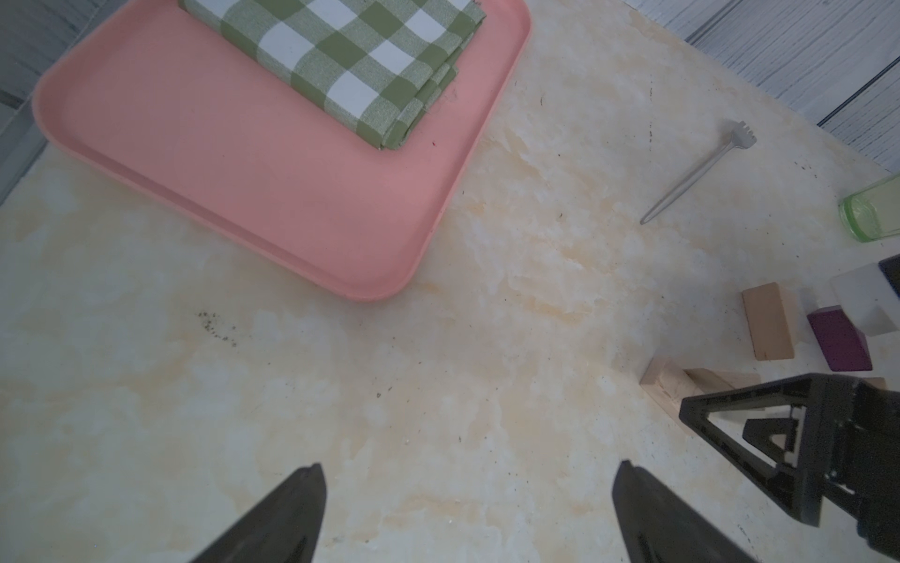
The approach-axis offset between the TCP and the pale rectangle is 17.8 centimetres.
To grasp the pale rectangle, the jaws have to slide right.
